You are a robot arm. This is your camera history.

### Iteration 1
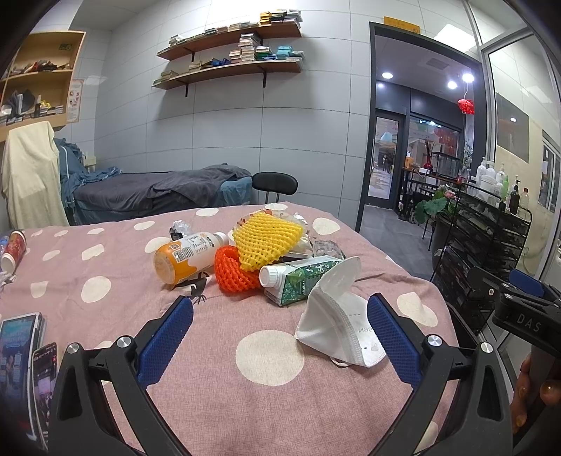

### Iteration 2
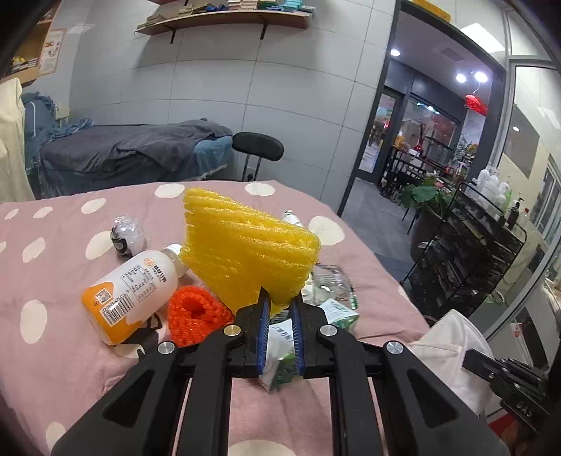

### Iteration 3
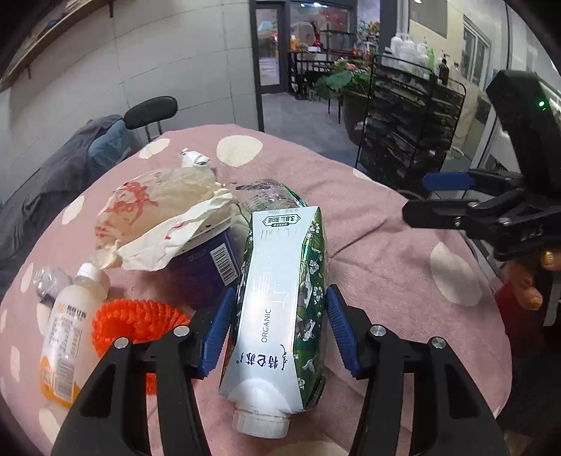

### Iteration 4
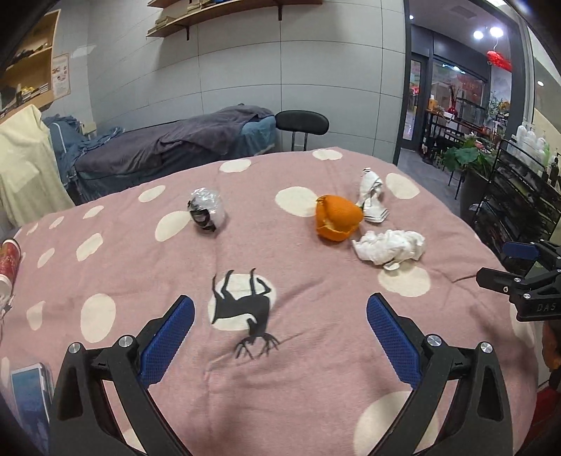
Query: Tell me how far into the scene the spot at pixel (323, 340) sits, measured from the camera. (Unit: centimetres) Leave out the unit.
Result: 16.1
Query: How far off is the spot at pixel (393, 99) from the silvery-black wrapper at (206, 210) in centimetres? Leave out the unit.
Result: 127.1
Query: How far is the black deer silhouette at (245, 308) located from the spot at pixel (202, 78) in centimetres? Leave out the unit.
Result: 161.5
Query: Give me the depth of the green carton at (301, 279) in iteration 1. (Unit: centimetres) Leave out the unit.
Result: 27.8
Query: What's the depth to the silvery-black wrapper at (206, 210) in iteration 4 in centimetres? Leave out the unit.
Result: 26.3
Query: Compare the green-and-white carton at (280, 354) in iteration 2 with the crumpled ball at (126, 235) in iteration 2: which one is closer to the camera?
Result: green-and-white carton
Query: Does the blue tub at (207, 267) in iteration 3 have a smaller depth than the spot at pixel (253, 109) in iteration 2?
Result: yep
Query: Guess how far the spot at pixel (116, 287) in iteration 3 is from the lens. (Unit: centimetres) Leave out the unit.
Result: 17.8
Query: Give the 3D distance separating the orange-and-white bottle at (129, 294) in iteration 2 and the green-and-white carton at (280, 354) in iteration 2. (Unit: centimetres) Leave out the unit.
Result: 14.5
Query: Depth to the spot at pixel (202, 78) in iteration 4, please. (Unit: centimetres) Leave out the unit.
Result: 115.0
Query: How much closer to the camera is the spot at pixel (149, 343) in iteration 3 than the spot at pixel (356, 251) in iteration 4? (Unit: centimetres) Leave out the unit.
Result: 21.5
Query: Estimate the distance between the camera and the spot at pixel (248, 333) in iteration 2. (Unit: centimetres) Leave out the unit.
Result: 7.6
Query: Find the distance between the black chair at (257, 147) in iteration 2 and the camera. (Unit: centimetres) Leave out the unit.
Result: 114.1
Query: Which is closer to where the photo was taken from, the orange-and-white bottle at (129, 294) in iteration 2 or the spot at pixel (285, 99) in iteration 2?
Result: orange-and-white bottle at (129, 294) in iteration 2
